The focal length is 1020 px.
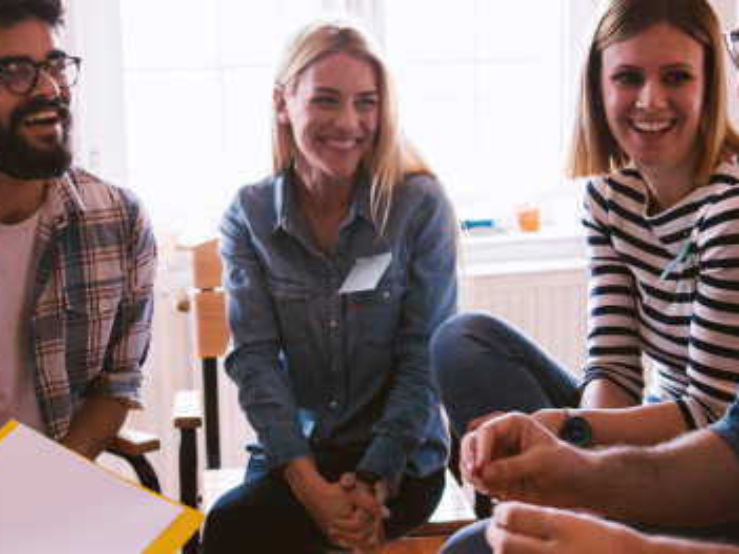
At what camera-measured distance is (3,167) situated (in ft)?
5.35

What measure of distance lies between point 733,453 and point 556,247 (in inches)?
76.0

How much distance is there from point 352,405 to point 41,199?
711 millimetres

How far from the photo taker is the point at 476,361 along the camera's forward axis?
5.85ft

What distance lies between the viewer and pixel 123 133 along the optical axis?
116 inches

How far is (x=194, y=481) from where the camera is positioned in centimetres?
190

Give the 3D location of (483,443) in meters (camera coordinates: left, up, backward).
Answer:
(-0.14, -0.21, -1.35)

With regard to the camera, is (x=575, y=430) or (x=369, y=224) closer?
(x=575, y=430)

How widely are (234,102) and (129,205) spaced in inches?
52.9

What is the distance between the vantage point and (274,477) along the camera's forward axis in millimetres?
1848

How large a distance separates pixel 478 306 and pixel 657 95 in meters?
1.38

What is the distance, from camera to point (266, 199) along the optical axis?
2.01 m

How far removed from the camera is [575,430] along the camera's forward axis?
1.53 m

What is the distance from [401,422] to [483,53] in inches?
72.7

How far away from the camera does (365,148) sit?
198 cm

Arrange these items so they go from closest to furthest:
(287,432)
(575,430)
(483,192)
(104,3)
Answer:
(575,430), (287,432), (104,3), (483,192)

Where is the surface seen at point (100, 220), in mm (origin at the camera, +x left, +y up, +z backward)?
(483, 103, -1772)

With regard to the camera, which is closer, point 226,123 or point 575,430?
point 575,430

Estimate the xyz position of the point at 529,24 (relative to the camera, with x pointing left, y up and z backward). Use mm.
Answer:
(-492, 813, -3433)

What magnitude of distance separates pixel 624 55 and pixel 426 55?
1616 mm

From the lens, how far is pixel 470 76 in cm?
340

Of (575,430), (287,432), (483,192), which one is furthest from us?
(483,192)

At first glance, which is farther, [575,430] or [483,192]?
[483,192]
